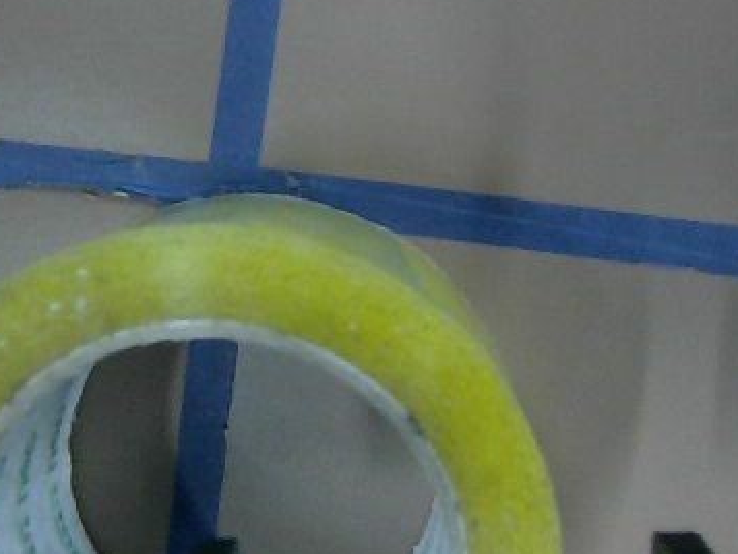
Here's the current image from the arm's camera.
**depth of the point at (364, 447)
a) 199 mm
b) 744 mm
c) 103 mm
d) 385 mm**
a)

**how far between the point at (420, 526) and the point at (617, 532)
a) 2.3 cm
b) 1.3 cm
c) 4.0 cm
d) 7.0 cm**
c)

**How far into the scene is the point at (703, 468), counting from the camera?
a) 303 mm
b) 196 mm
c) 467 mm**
b)

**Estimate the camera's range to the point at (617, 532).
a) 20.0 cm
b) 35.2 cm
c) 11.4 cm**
a)

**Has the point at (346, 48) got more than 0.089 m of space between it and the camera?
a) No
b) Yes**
b)

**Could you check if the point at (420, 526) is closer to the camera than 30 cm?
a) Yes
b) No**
a)

